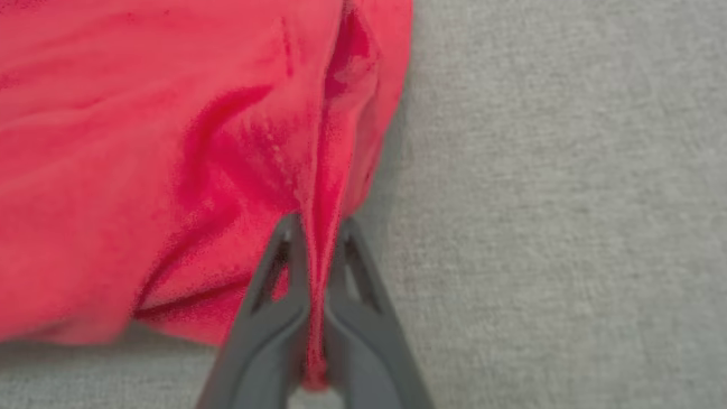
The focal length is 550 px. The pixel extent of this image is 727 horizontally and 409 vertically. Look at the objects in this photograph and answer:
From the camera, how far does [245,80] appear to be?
16.9 centimetres

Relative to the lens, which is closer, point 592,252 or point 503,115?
point 592,252

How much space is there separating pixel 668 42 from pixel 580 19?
0.089 ft

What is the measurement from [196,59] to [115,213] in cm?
6.7

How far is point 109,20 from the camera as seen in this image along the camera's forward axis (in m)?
0.209

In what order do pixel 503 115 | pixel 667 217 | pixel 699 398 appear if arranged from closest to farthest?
pixel 699 398, pixel 667 217, pixel 503 115

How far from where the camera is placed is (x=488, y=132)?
167mm

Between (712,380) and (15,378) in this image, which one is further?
(15,378)

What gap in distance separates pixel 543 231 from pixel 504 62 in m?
0.061

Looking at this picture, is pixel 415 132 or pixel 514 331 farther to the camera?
pixel 415 132

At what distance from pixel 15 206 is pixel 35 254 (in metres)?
0.021

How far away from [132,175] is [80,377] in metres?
0.060

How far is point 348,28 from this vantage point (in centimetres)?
17.9

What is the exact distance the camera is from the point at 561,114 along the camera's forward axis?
16.7 cm

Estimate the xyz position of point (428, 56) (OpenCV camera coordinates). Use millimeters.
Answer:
(22, -50, 187)

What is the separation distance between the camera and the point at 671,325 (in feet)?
0.444

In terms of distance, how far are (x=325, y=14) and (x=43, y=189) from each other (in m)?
0.105

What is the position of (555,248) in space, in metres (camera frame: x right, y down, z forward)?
(0.050, 0.011, 0.148)

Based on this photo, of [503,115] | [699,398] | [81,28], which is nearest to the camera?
[699,398]

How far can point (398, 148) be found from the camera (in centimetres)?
17.0

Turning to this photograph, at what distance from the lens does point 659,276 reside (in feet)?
0.461

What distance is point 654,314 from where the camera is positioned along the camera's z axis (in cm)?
13.7

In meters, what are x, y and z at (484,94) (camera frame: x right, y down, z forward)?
(0.038, -0.035, 0.175)
